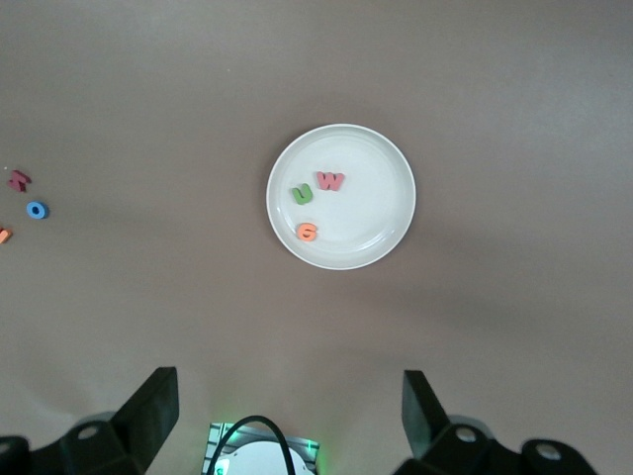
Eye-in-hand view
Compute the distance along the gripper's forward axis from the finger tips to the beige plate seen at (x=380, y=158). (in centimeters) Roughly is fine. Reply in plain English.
The gripper's remaining advance to be level with the beige plate seen at (x=380, y=158) is 36 cm.

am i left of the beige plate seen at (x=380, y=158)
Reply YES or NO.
YES

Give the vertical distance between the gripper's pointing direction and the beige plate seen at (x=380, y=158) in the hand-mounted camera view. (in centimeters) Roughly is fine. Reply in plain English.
Viewed through the wrist-mounted camera, the beige plate seen at (x=380, y=158) is displaced vertically from the gripper's boresight by 13 cm up.

